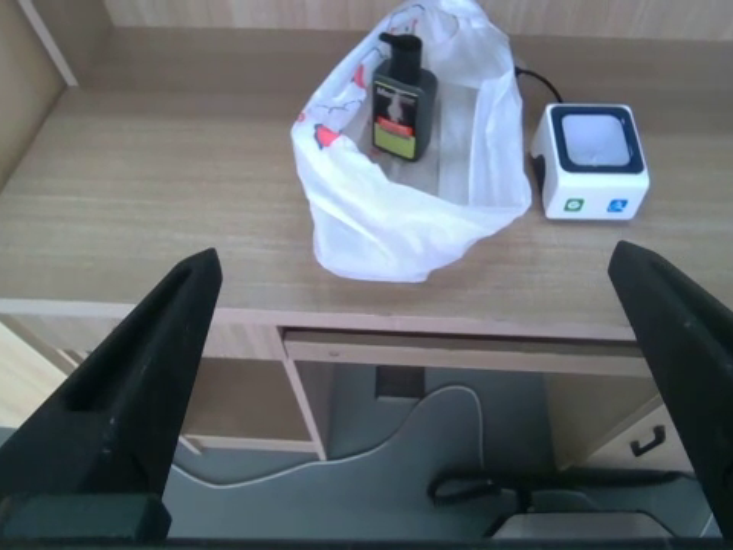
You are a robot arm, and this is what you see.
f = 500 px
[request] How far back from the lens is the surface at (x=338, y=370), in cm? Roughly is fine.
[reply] 121 cm.
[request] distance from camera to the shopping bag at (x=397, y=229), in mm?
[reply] 449 mm.
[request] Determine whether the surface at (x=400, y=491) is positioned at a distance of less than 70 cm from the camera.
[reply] No.
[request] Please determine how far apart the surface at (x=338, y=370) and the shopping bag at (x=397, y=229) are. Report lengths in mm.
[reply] 817 mm.
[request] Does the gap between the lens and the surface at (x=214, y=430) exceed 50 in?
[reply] No.
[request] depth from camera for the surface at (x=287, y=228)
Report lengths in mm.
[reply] 541 mm.
